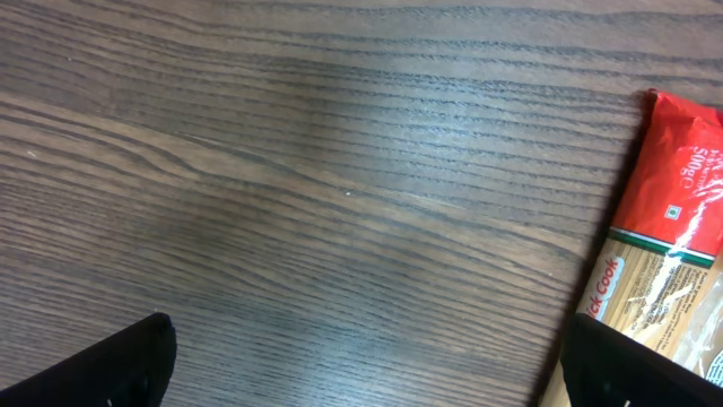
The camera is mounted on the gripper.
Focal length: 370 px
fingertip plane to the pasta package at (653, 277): 6.4cm.
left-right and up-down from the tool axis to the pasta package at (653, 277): 13.4cm right; 3.1cm down.
